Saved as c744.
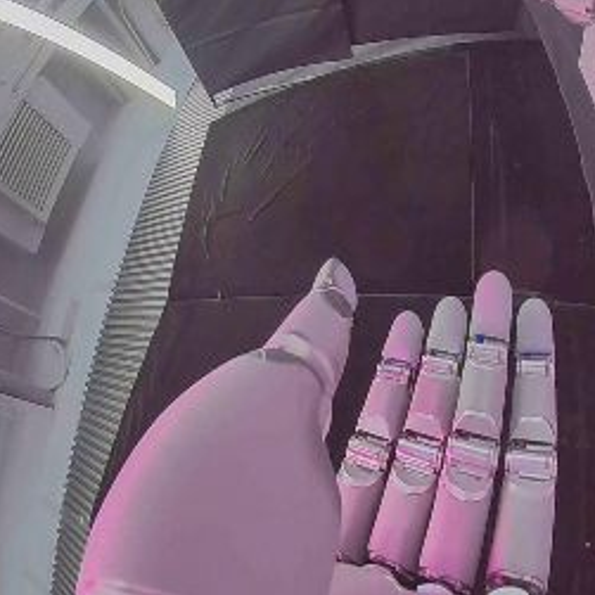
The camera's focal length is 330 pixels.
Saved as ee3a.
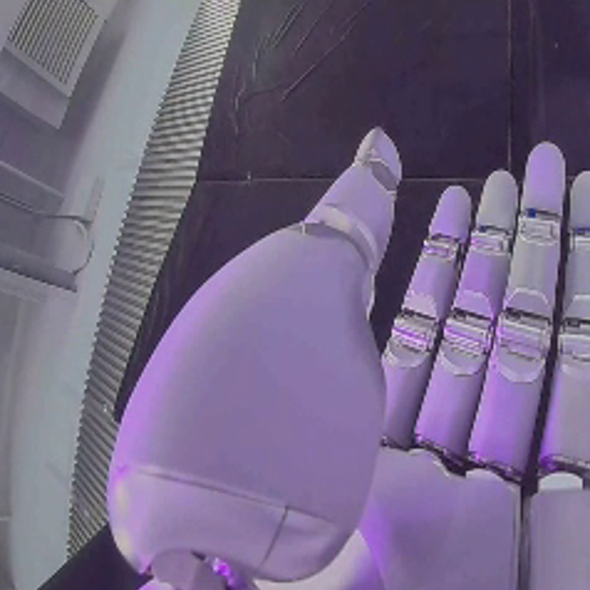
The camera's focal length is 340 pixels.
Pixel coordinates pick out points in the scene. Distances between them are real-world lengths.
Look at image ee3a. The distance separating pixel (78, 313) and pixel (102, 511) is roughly 0.702 m.
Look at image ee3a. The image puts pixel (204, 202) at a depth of 1.062 m.
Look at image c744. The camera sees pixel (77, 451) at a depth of 1.076 m.
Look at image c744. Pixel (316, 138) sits 1.058 m from the camera.
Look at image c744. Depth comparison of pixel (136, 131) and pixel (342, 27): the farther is pixel (136, 131).
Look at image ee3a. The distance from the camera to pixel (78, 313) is 1.390 m.
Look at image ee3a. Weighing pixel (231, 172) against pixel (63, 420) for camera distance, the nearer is pixel (231, 172).
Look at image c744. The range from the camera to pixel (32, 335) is 1.525 m.
